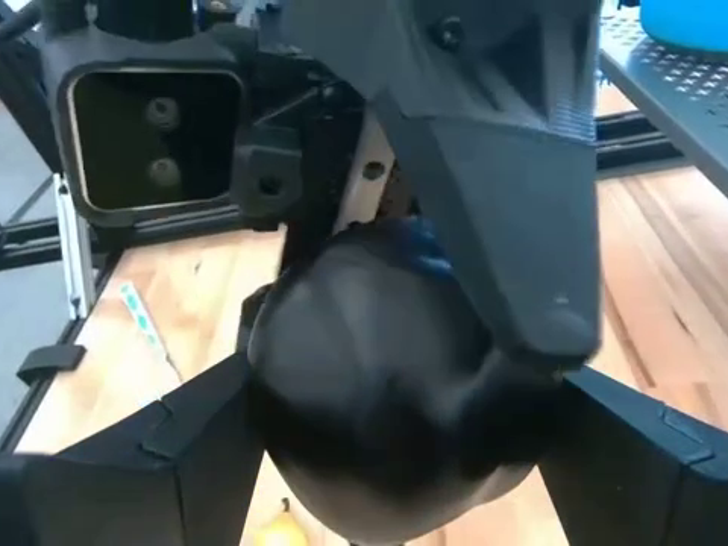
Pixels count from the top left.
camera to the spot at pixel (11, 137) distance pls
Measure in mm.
3452 millimeters
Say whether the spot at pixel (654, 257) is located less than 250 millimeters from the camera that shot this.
No
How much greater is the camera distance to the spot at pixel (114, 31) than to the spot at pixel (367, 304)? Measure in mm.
41 millimeters
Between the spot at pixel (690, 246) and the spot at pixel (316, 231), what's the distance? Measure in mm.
379 millimeters
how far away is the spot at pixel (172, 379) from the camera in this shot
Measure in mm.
403 millimeters
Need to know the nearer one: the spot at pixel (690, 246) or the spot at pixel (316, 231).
The spot at pixel (316, 231)
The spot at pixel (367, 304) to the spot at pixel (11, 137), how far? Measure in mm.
4331 millimeters
